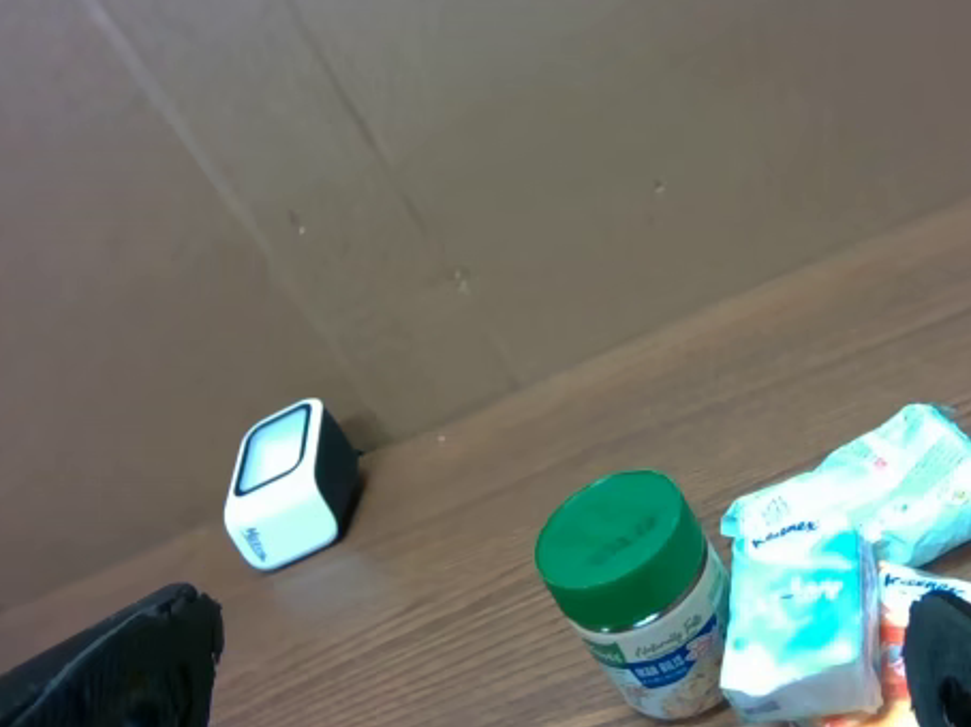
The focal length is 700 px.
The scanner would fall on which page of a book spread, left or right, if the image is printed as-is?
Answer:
left
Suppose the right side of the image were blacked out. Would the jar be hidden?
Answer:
yes
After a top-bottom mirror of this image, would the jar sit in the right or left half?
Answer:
right
